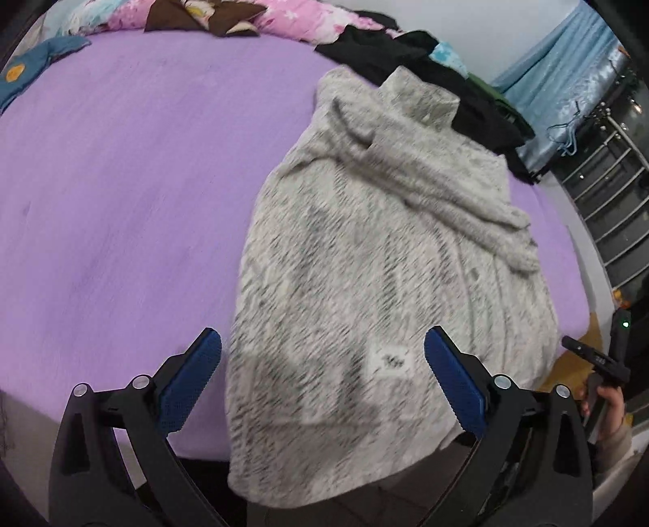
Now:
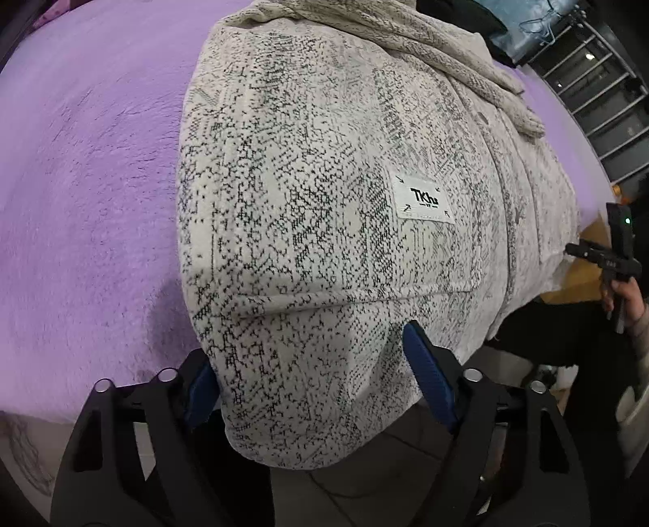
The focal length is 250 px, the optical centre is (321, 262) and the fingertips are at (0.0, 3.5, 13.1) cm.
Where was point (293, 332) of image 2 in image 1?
[285, 435]
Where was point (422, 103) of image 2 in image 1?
[419, 271]
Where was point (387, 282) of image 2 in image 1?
[350, 415]
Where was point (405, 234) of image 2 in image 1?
[370, 387]
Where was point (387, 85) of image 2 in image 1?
[395, 252]
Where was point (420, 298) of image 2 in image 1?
[373, 424]
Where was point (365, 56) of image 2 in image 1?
[383, 221]
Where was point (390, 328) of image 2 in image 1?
[347, 440]
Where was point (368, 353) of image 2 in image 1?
[329, 451]
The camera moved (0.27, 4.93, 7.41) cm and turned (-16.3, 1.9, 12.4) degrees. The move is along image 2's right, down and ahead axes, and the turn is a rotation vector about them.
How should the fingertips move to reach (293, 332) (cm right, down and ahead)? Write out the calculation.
In image 1: (285, 435)
Lens distortion: too large to triangulate
Depth ≈ 9.5 cm
Right of the camera = (x − centre x) × depth ÷ focal length = (293 − 321) × 9.5 ÷ 250 = -1.1 cm
Down from the camera = (y − centre y) × depth ÷ focal length = (332 − 262) × 9.5 ÷ 250 = 2.7 cm
Offset = (right, down, depth) − fingertips = (-1.1, 2.7, 9.5) − (0.0, 3.5, 13.1) = (-1.1, -0.8, -3.6) cm
Between the fingers? maybe
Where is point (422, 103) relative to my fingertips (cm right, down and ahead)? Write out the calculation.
In image 1: (419, 271)
Lens distortion: too large to triangulate
Depth ≈ 15.7 cm
Right of the camera ≈ 8.1 cm
Down from the camera ≈ -12.8 cm
Offset = (right, down, depth) − fingertips = (8.1, -12.8, 15.7) − (0.0, 3.5, 13.1) = (8.1, -16.3, 2.6) cm
Between the fingers? no
